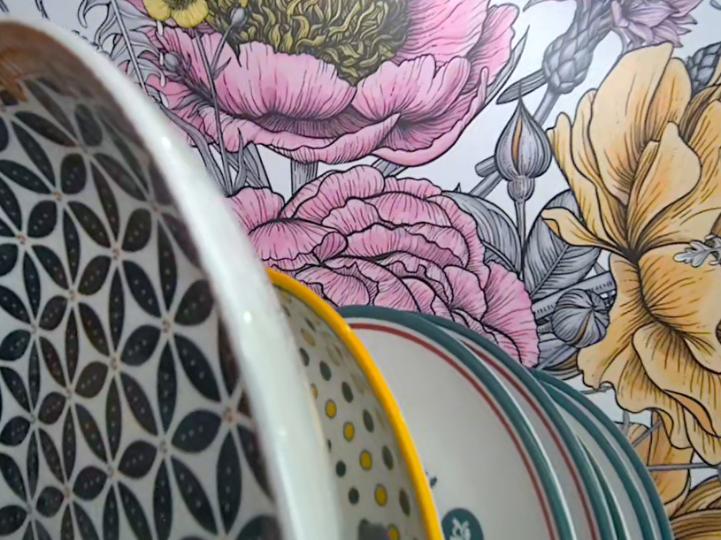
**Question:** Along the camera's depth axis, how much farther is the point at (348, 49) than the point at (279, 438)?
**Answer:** 395 mm

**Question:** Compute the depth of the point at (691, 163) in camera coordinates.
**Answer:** 503 mm

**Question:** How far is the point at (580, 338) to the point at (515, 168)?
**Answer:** 154 mm

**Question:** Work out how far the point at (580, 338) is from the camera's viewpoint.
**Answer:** 537 mm

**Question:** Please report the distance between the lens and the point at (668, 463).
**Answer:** 571 mm

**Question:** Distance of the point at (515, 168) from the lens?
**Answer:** 497 mm

